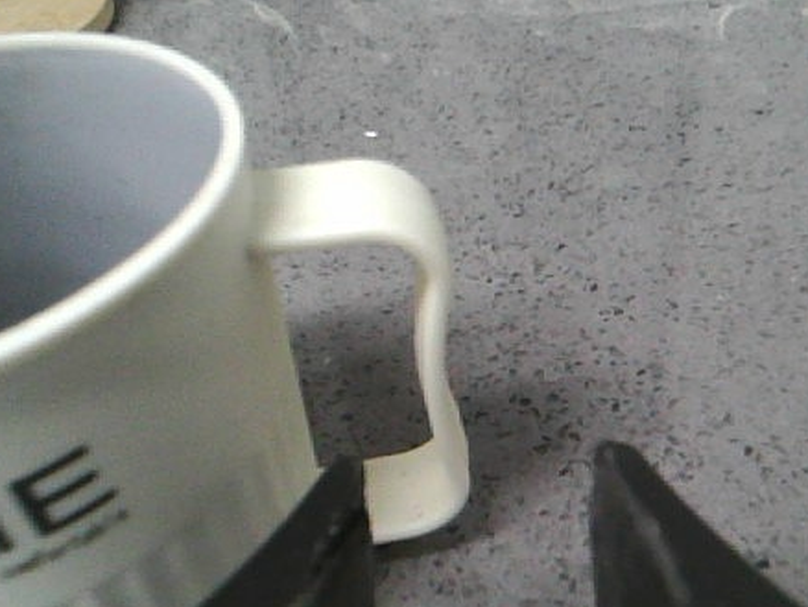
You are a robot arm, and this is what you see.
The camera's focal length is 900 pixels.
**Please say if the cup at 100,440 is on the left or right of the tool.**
Left.

